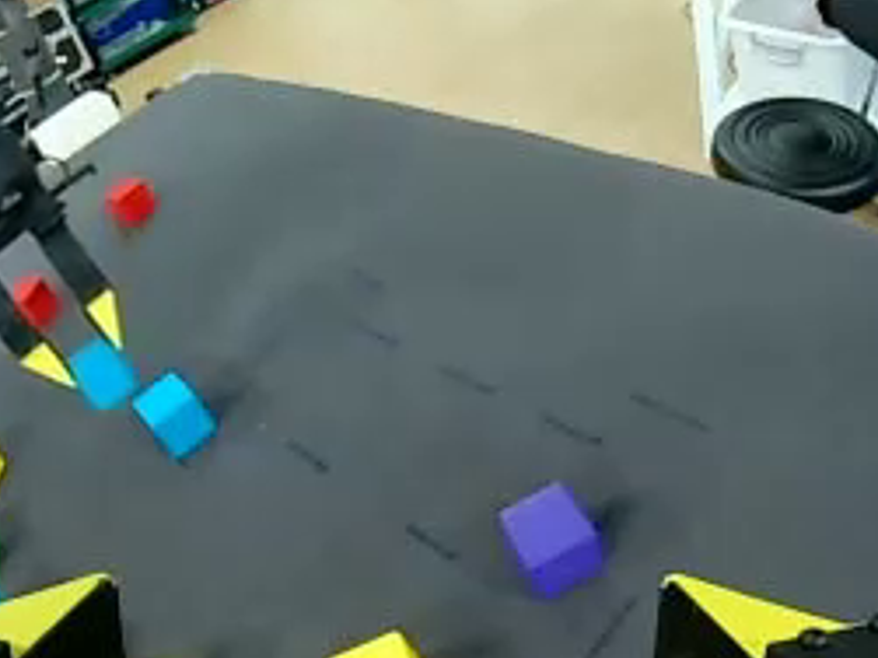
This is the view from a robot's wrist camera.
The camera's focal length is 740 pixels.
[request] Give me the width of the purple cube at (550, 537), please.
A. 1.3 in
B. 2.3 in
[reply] A. 1.3 in
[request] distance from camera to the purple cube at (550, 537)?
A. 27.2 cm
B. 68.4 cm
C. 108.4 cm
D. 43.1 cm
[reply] A. 27.2 cm
